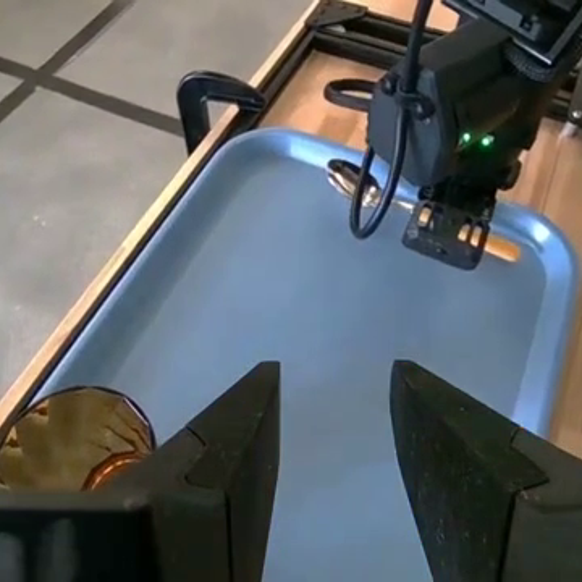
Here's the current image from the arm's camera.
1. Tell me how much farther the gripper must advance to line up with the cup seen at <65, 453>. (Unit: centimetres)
14.2 cm.
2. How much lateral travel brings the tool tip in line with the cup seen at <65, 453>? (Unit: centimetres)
Left: 13.6 cm.
